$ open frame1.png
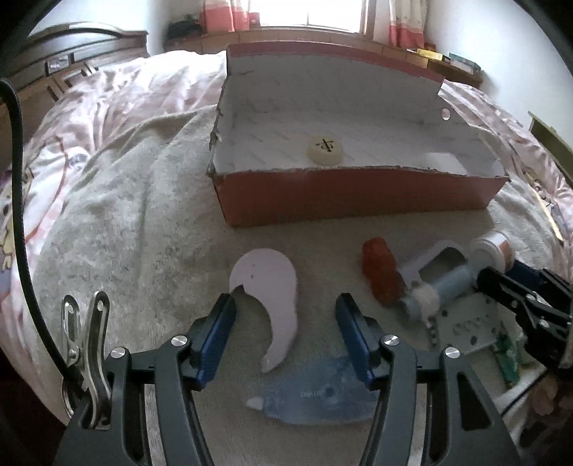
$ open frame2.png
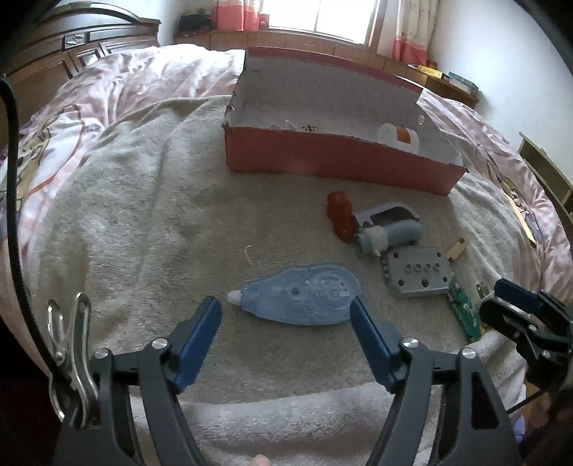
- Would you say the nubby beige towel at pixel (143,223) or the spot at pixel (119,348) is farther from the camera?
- The nubby beige towel at pixel (143,223).
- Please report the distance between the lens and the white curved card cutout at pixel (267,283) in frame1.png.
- 121 millimetres.
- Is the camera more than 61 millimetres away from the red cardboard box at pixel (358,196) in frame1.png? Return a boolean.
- True
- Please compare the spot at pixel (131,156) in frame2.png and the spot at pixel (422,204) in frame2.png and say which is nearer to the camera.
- The spot at pixel (131,156) in frame2.png.
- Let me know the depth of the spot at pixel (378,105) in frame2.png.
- 279 millimetres.
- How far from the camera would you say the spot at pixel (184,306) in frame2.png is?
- 126 millimetres.
